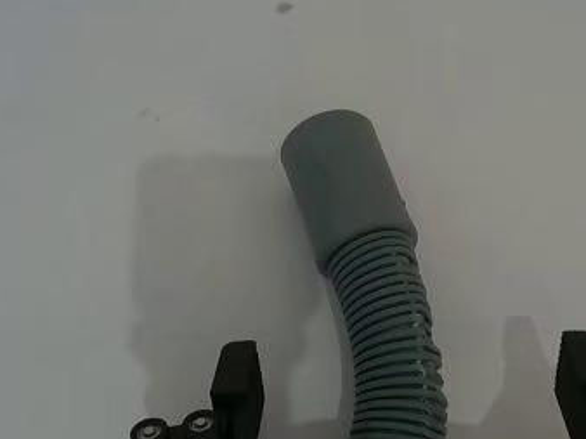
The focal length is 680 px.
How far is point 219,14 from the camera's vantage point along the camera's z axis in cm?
23.7

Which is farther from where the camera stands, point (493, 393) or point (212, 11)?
point (212, 11)

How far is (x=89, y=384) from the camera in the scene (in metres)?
0.183

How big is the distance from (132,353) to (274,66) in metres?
0.101

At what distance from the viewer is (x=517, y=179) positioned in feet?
0.680

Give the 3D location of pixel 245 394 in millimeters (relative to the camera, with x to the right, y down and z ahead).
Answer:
(-11, 40, 156)

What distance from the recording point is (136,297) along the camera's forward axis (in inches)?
7.61

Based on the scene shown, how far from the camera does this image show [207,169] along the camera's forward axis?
210 mm

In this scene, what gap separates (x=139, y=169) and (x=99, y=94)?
0.097 feet

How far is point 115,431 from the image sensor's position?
17.8 centimetres

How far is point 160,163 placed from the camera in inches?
8.32

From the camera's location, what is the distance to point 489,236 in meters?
0.199

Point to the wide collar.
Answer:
(338,172)

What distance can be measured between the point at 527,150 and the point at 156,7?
13.0 cm

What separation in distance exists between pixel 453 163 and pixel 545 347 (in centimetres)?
6.3

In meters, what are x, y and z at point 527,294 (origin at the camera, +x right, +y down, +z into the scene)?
(0.068, 0.021, 0.191)

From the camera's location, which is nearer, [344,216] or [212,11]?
[344,216]
